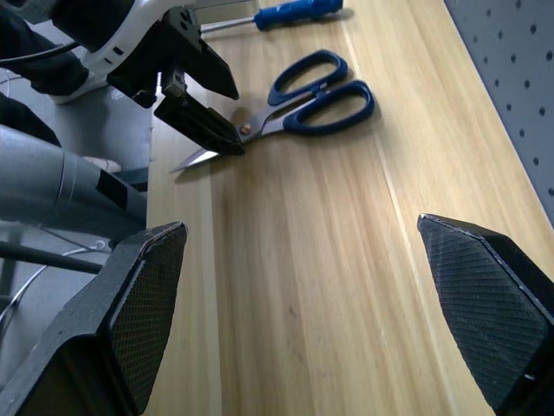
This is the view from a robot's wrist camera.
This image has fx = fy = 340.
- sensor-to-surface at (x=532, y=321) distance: 2.4 inches.
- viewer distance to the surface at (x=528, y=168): 9.6 inches.
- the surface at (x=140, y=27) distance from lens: 8.0 inches.
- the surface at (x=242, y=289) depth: 9.4 inches.
